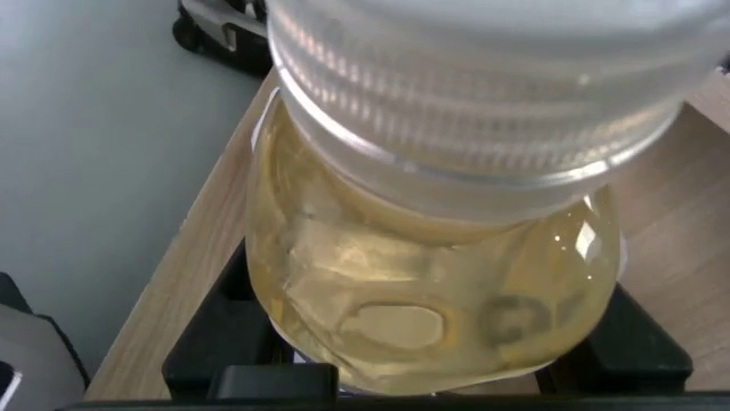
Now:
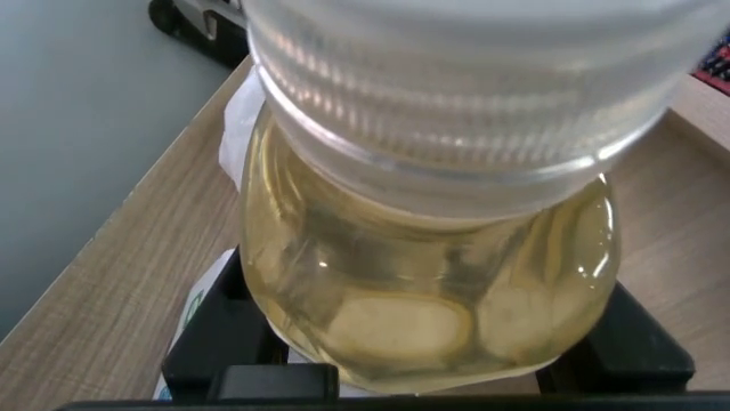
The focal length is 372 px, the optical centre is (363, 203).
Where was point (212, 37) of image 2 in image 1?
[233, 48]
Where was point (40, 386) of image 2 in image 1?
[143, 377]
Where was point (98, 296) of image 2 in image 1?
[172, 307]
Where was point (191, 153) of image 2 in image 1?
[227, 179]
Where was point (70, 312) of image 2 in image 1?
[154, 321]
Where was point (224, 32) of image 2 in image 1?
[244, 42]
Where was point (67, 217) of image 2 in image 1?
[124, 233]
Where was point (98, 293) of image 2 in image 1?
[172, 305]
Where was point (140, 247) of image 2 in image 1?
[198, 265]
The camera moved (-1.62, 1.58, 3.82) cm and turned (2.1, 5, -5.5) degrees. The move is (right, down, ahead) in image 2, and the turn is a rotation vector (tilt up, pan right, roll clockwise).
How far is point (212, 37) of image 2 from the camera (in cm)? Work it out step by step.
In image 1: (233, 48)
Lens distortion: small
Without the rotation = (233, 48) rotated by (-2.1, -5, 5.5) degrees = (213, 45)
Parallax in y = 45 - 37 = 8 px, too small to triangulate
Depth: about 143.2 cm
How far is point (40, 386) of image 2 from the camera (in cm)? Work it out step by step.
In image 1: (143, 377)
Lens distortion: small
Without the rotation = (143, 377) rotated by (-2.1, -5, 5.5) degrees = (74, 380)
Parallax in x = 74 - 40 = 34 px
Pixels from centre = 74 - 363 = -289 px
Depth = (focal length * move right - pixels from centre * move ahead) / parallax = (372 * (-1.62) - (-289) * 3.82) / 34 = (-602.64 - (-1103.98)) / 34 = 501.34 / 34 = 14.7 cm
